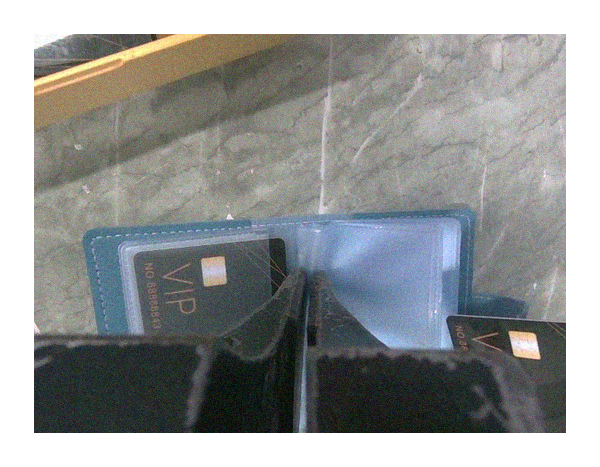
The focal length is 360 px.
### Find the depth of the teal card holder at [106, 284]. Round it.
5 inches

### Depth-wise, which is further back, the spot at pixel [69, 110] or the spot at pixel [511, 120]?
The spot at pixel [511, 120]

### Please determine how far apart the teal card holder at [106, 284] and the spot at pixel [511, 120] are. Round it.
7 inches

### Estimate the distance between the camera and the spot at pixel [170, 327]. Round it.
5 inches

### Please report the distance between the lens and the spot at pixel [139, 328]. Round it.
5 inches

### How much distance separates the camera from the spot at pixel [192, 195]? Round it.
6 inches

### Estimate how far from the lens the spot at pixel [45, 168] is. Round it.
5 inches

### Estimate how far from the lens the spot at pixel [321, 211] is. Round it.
6 inches

